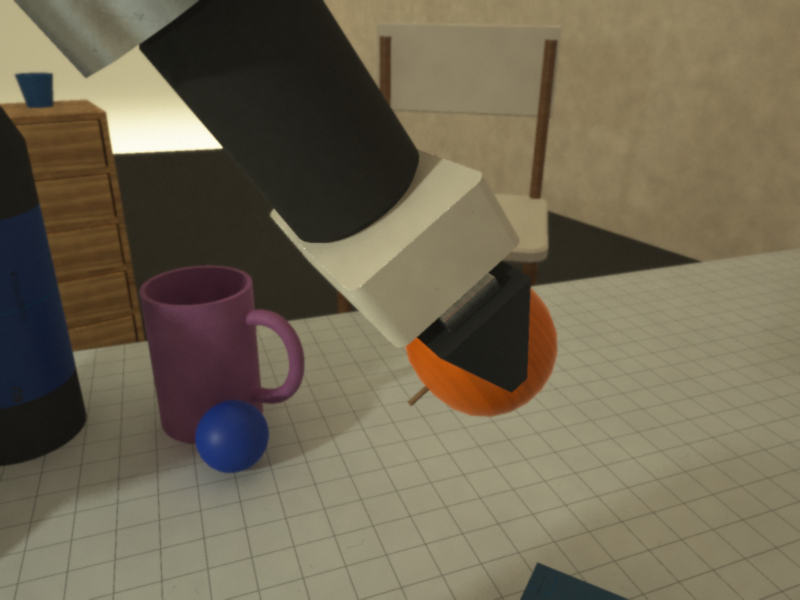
### Say whether the spot at pixel [449, 134] sits closer to the lens than the ball at [232, 436] does.
no

### How far into the scene is the mug at [209, 345], counting from the camera, in millimeters? Tell me briefly.
380 mm.

### closer to camera: the spot at pixel [543, 322] or the spot at pixel [353, 282]? Tell me briefly.
Looks like the spot at pixel [353, 282].

### How much farther from the viewer is the spot at pixel [150, 445] than the spot at pixel [439, 272], in millimeters? Answer in a sentence.
The spot at pixel [150, 445] is 217 mm farther back.

### camera to the spot at pixel [86, 45] distance pls
(Unit: millimeters) Tell me briefly.
About 149 mm from the camera.

### Estimate how far from the lens the spot at pixel [176, 350] is. (Unit: millimeters) Tell me briefly.
Depth: 379 mm.

### How long would a straight line from the mug at [209, 345] to the ball at [232, 436] be, in millimeters? Tell me briefly.
Approximately 58 mm.

